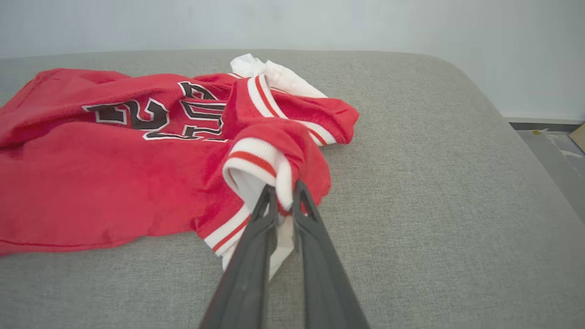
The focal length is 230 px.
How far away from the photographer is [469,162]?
0.794 feet

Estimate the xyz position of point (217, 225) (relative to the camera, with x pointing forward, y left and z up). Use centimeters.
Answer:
(17.6, 5.9, -3.4)

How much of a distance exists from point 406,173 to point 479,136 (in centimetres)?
13.5

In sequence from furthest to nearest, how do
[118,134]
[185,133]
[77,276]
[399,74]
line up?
[399,74] > [185,133] > [118,134] > [77,276]

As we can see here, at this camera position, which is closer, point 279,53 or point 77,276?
point 77,276

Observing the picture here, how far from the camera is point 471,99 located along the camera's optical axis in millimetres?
322

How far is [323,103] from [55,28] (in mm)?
655

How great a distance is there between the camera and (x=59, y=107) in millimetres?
201

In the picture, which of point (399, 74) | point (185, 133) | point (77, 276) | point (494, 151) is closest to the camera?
point (77, 276)

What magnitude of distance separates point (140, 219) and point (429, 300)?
0.777ft

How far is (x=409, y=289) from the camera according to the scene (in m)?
0.172

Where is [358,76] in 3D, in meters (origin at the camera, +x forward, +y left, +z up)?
(0.322, -0.096, 0.153)

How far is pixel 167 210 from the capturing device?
0.182m

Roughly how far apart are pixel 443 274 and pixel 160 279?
8.76 inches

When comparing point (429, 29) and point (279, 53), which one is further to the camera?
point (429, 29)

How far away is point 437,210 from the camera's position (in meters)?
0.206

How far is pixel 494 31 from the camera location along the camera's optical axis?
51.0cm

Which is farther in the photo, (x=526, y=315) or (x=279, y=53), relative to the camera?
(x=279, y=53)

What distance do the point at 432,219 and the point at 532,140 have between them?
95.8 centimetres

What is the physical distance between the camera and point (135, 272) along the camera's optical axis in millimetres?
168

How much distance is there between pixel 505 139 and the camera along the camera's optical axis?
27.7 cm

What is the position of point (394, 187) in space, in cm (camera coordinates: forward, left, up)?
(21.5, -9.8, -0.5)

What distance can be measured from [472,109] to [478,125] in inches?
1.39
